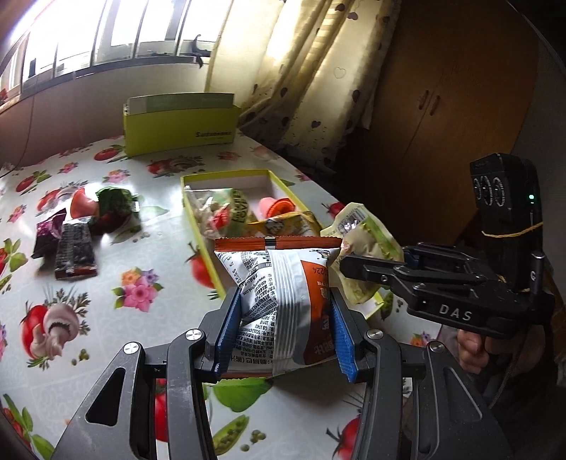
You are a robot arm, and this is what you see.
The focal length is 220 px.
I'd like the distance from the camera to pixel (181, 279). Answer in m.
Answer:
0.213 meters
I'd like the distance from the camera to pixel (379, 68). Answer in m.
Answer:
0.676 meters
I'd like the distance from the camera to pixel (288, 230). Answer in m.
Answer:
0.236 meters
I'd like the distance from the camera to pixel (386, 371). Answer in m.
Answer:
0.056 meters
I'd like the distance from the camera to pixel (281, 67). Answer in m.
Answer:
0.573 meters
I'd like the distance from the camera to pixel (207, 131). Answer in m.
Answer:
0.444 meters
